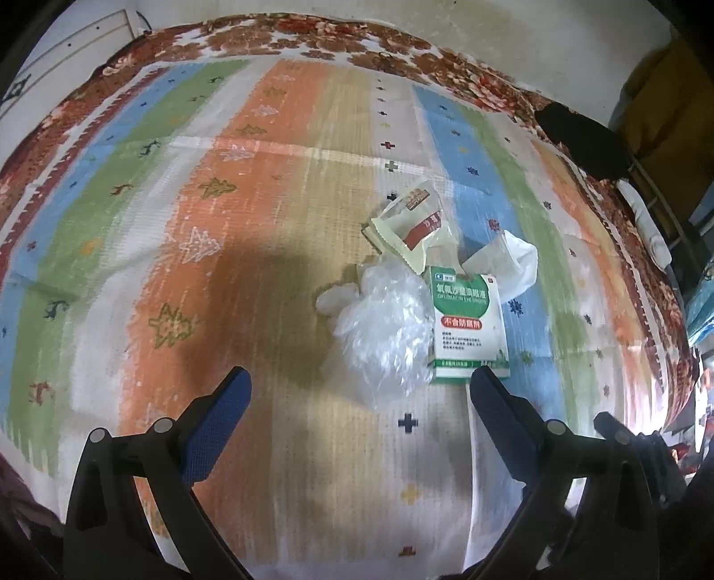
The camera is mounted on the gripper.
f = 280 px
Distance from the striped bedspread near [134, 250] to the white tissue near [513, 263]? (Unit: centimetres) 35.2 centimetres
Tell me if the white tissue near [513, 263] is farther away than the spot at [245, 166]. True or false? false
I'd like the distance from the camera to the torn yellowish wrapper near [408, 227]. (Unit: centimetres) 23.0 centimetres
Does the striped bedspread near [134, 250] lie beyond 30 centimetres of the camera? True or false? false
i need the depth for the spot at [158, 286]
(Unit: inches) 7.3 inches
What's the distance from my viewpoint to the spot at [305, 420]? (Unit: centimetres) 17.5 centimetres
